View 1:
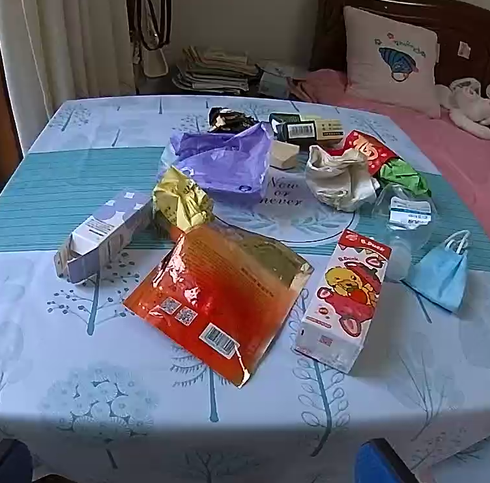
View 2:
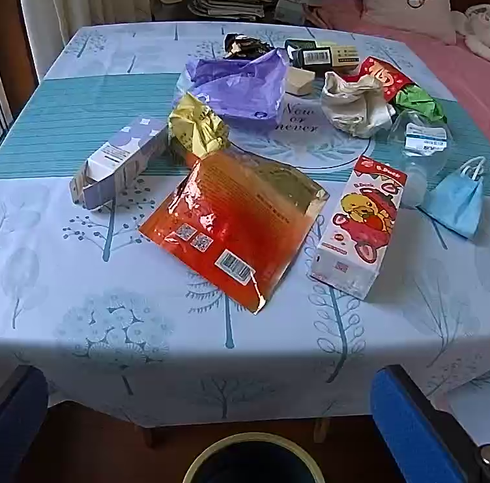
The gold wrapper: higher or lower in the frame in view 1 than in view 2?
lower
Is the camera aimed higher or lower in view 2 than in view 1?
lower
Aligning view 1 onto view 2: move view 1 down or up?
up
